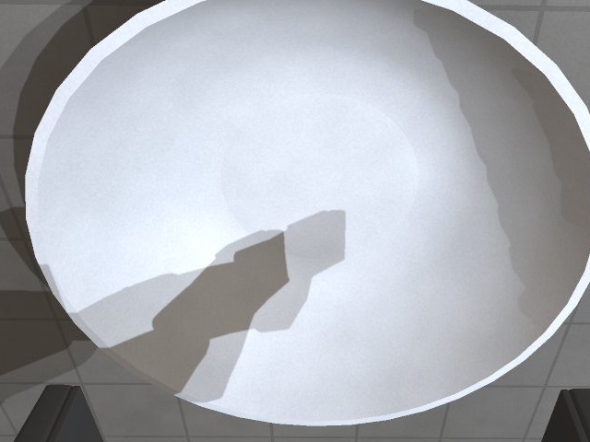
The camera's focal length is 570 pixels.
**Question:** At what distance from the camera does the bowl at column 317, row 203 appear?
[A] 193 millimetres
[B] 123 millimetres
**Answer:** [A]

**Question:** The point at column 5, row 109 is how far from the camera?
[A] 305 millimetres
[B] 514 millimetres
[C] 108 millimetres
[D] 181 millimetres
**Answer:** [D]

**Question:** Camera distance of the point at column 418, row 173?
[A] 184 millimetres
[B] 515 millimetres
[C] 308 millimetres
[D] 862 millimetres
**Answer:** [A]

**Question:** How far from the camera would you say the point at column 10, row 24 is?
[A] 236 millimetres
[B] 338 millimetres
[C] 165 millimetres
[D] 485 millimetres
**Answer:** [C]

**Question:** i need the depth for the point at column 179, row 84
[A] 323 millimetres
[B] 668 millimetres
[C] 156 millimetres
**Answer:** [C]

